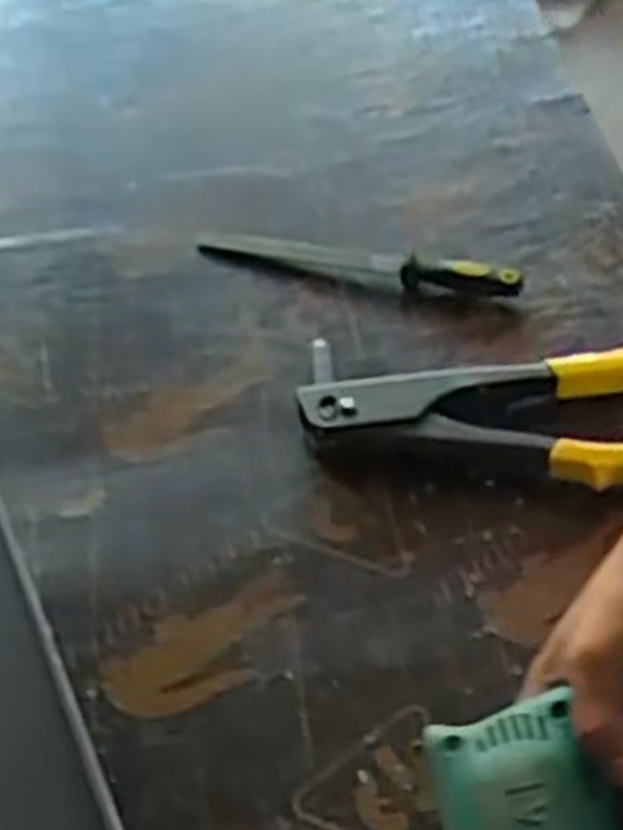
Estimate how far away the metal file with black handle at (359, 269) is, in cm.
76.1
